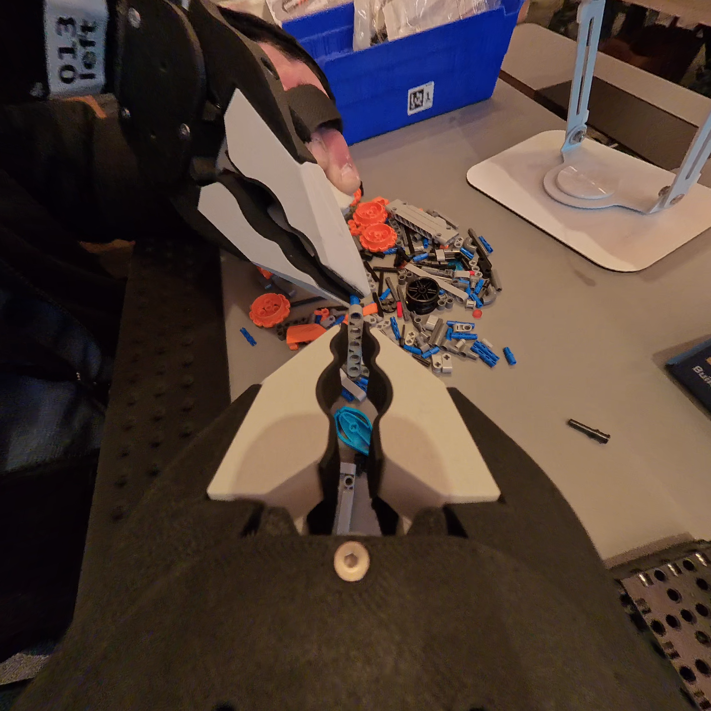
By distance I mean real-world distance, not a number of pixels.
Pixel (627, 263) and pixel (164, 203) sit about 471mm from each other.
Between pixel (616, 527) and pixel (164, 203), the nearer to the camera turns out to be pixel (616, 527).
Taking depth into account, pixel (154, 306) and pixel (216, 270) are 74mm apart.
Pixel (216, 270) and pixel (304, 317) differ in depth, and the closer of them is pixel (304, 317).
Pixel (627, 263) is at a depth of 277mm.
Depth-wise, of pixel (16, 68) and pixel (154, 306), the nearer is pixel (16, 68).
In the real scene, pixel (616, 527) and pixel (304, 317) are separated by 273mm, point to point.
